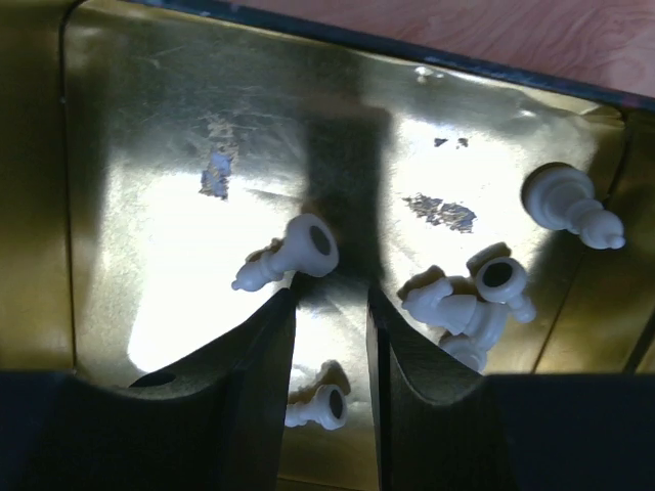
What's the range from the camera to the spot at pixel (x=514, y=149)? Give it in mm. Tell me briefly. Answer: 131 millimeters, roughly.
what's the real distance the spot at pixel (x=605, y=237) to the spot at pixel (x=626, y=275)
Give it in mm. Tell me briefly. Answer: My estimate is 27 millimeters.
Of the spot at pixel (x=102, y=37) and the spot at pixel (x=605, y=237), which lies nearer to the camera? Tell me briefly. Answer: The spot at pixel (x=605, y=237) is closer to the camera.
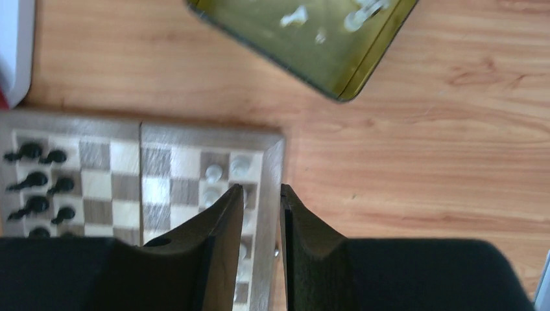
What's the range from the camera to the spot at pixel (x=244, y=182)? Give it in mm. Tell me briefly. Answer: 291 millimeters, roughly.
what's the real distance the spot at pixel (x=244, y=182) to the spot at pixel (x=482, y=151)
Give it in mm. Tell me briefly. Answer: My estimate is 277 millimeters.
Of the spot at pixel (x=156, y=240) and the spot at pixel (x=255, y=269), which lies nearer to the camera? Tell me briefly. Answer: The spot at pixel (x=156, y=240) is closer to the camera.
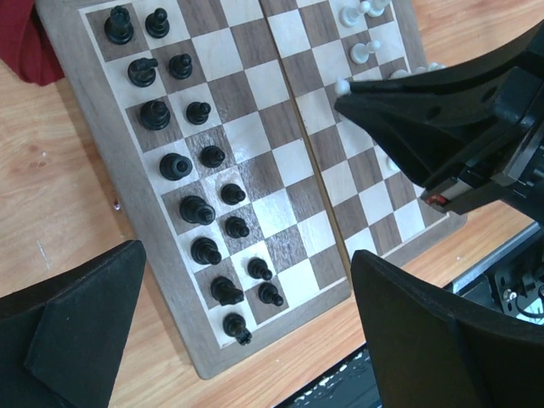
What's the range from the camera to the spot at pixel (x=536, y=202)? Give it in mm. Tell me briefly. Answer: 183 millimeters, roughly.
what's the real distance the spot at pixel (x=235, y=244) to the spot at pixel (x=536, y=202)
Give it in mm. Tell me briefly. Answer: My estimate is 181 millimeters.
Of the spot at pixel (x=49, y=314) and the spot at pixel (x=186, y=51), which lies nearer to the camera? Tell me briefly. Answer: The spot at pixel (x=49, y=314) is closer to the camera.
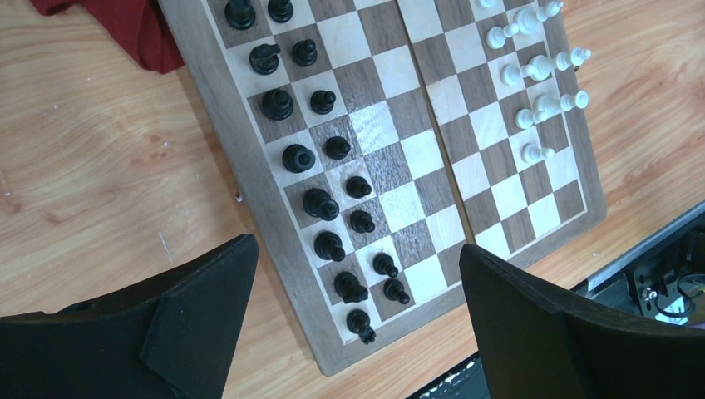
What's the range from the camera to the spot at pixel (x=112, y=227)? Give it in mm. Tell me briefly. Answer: 232 millimeters, roughly.
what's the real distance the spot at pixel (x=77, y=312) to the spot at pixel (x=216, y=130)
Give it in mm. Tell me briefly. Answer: My estimate is 170 millimeters.
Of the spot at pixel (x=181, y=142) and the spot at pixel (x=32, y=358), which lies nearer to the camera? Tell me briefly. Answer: The spot at pixel (x=32, y=358) is closer to the camera.
